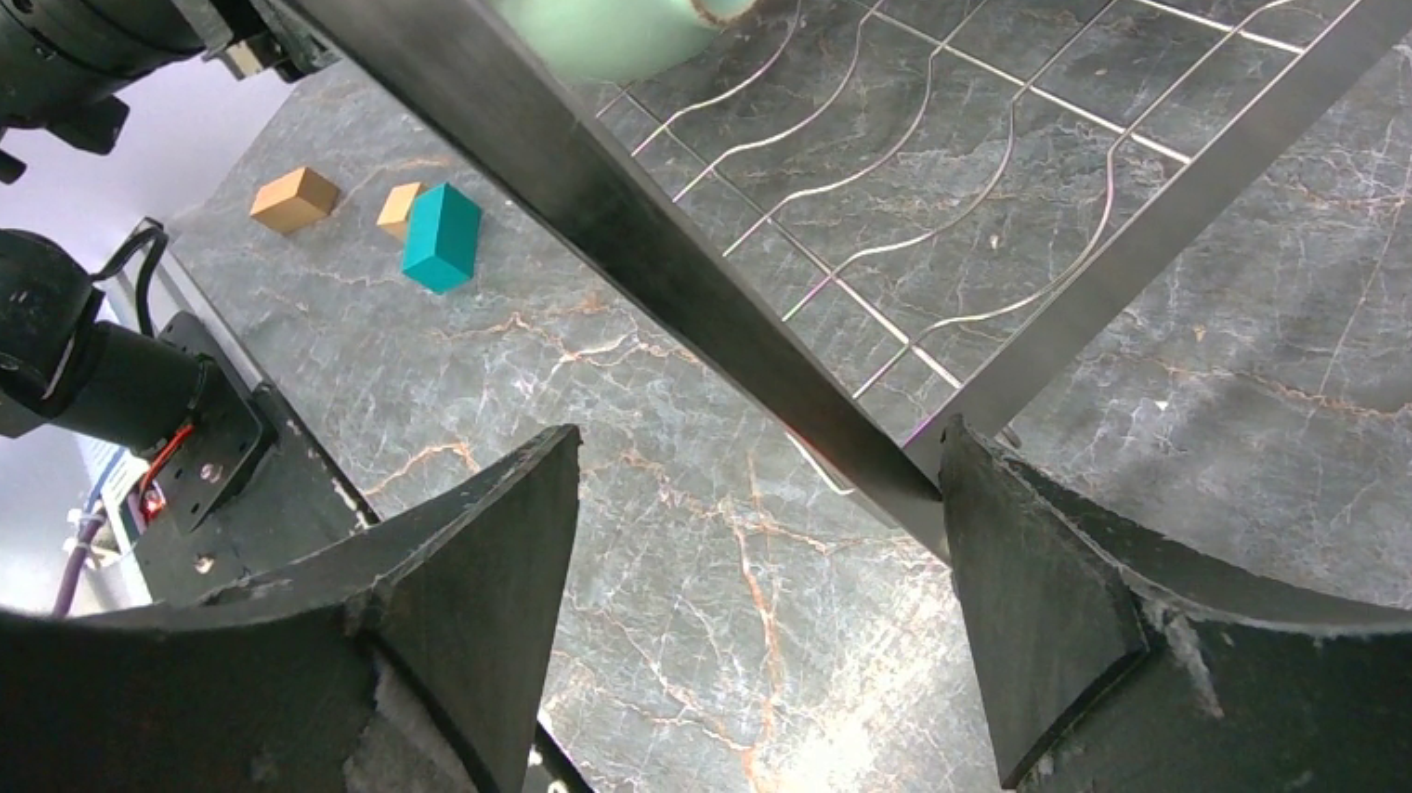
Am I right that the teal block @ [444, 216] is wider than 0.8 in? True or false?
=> True.
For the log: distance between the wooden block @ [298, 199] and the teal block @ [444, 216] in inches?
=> Around 6.8 in.
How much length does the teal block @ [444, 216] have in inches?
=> Around 2.2 in.
